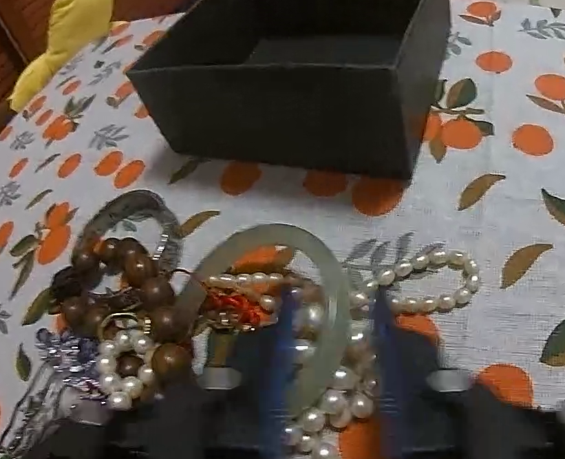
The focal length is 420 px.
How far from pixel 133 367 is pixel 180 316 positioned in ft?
0.09

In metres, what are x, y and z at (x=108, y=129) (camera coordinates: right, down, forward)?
(-0.120, -0.065, 0.268)

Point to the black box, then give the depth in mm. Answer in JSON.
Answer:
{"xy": [294, 67], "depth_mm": 137}

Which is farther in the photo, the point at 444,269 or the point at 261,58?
the point at 261,58

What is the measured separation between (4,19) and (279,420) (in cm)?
90.0

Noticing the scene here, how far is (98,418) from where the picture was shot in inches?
2.77

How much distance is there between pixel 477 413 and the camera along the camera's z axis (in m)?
0.07

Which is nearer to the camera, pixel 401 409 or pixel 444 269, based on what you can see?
pixel 401 409

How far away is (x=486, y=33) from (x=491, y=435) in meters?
0.23

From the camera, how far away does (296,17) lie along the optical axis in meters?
0.25

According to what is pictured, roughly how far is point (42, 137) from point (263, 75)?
0.25 meters

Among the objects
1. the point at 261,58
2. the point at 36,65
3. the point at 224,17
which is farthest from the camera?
the point at 36,65

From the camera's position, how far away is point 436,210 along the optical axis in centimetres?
15.5

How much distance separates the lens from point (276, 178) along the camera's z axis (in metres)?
0.19

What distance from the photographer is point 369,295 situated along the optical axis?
141mm

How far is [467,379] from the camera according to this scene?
0.08 meters

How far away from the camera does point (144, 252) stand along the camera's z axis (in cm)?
16.9

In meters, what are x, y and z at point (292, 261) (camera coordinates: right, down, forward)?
(0.004, 0.012, 0.162)
